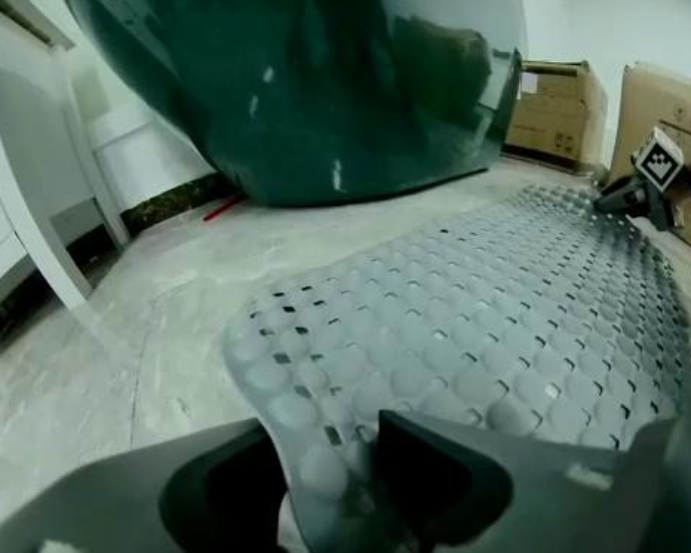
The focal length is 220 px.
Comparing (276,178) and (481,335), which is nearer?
(481,335)

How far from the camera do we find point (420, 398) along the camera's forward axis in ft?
0.366

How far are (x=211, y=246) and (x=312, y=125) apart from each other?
27.4cm

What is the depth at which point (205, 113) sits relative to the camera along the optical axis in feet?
1.007

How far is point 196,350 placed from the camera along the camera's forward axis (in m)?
0.175

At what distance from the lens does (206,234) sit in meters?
0.433

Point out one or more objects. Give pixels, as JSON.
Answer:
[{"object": "dark green bathtub", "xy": [300, 57]}]

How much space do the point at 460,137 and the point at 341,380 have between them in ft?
1.825

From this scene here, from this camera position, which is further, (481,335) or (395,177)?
(395,177)

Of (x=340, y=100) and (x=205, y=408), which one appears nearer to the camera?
(x=205, y=408)

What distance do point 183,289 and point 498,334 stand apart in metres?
0.355

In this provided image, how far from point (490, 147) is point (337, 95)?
0.508m

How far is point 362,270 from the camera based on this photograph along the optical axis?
23.7cm

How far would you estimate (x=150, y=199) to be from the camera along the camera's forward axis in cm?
69.2

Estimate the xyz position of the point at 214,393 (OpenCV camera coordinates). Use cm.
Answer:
(-9.9, 8.7, 13.9)

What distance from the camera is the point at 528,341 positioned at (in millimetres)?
141

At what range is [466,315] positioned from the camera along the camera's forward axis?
0.481 ft

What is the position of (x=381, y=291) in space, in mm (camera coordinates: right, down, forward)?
(32, 13, 197)
